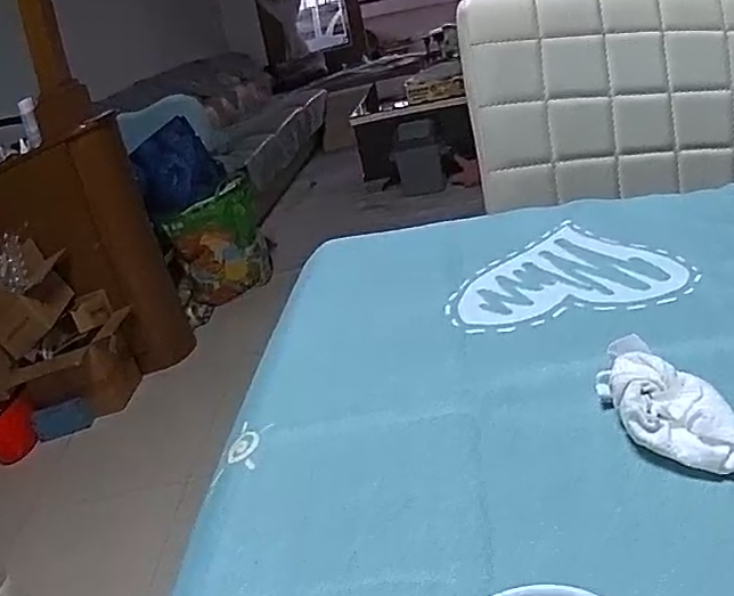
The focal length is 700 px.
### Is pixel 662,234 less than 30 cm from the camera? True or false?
False

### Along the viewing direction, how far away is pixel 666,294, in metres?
About 0.419 m

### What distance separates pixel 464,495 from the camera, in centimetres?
About 30.2 cm

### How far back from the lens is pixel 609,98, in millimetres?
About 666 mm

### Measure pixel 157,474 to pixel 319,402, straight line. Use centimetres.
About 156.6 cm

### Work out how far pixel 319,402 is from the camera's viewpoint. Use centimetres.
About 40.6 cm

